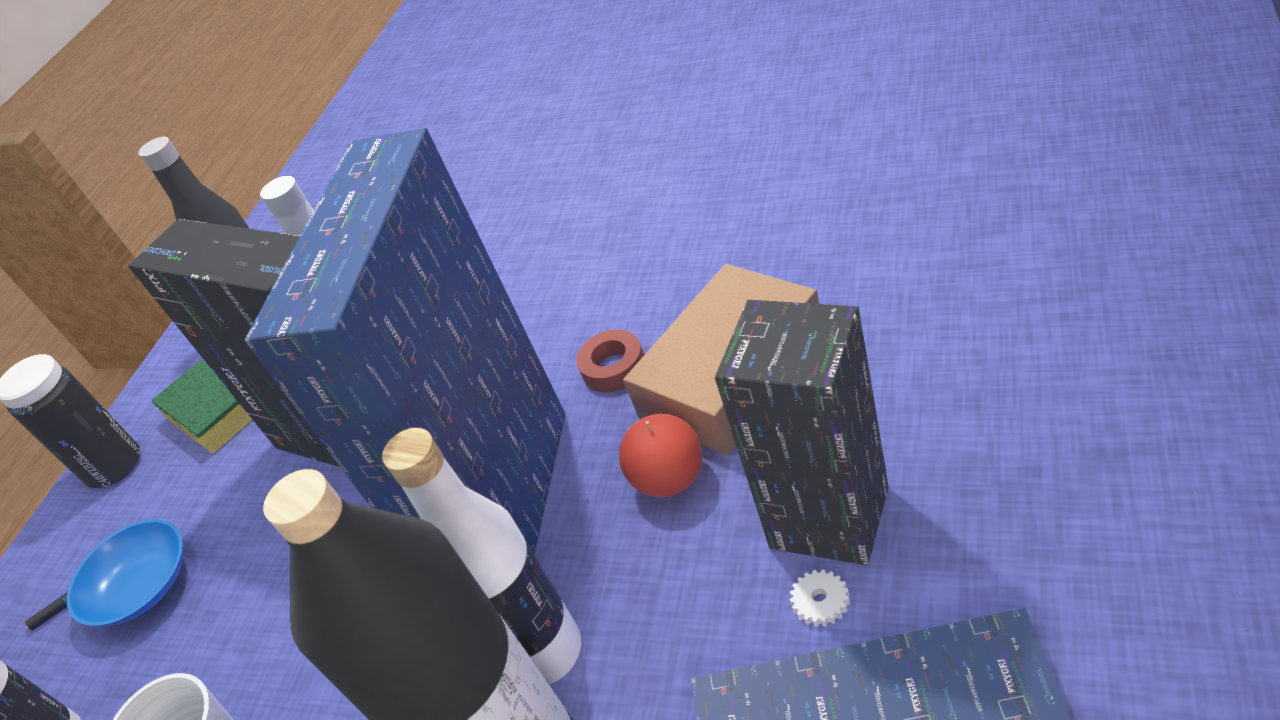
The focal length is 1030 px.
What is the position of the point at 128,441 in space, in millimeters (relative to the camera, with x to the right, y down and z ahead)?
(-495, 79, 998)

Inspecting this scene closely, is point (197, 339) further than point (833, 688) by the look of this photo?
Yes

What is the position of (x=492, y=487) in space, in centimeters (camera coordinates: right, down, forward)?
(-10.6, 9.1, 73.8)

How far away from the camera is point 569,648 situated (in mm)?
715

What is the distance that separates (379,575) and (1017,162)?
0.740m

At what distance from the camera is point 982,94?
41.58 inches

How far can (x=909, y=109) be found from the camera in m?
1.072

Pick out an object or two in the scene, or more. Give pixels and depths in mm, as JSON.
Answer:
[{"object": "gear", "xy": [824, 607], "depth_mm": 694}, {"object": "battery", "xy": [47, 612], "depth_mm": 888}]

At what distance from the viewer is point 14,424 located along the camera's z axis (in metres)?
2.598

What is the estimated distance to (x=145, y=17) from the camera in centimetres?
446.3

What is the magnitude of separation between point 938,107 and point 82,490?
0.937 meters

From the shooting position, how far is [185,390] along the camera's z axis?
1.019m

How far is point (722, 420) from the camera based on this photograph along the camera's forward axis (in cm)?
79.4

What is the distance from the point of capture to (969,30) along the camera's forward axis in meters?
1.144

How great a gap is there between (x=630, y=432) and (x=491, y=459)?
0.111 metres

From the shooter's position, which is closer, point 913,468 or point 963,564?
point 963,564

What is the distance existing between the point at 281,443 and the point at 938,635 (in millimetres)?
608

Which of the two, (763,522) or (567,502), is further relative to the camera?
(567,502)
